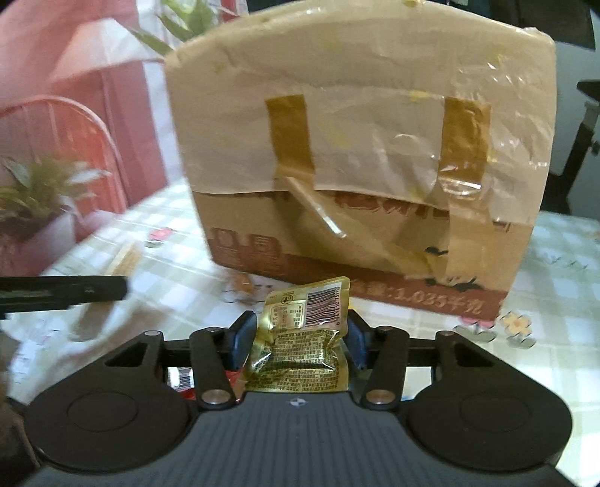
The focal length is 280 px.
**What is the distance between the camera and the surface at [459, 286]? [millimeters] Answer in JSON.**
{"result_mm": 180}

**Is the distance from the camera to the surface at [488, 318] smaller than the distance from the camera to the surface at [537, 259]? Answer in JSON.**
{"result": true}

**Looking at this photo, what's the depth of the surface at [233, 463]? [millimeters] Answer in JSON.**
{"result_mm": 37}

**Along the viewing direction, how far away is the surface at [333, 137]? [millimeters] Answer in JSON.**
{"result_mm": 162}

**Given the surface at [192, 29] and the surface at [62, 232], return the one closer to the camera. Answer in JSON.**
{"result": "surface at [62, 232]"}

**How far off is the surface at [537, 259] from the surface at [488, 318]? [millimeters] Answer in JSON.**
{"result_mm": 140}

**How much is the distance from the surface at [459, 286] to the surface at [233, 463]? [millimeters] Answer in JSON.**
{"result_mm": 194}

